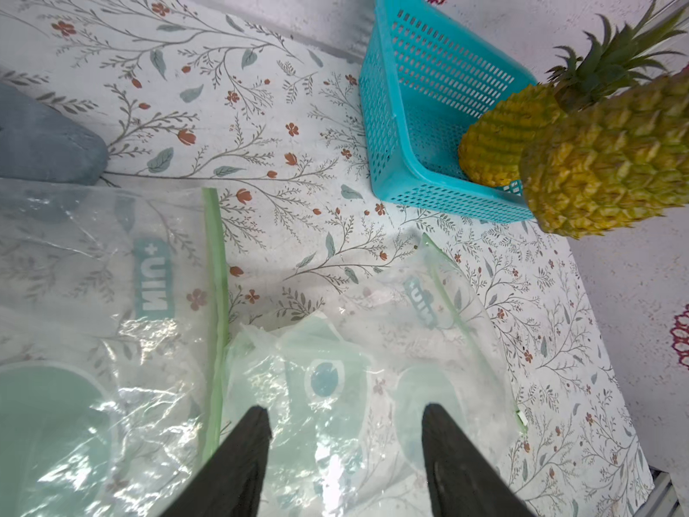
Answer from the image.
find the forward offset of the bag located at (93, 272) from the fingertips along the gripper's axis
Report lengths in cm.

roughly 12.6 cm

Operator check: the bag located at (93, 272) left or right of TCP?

left

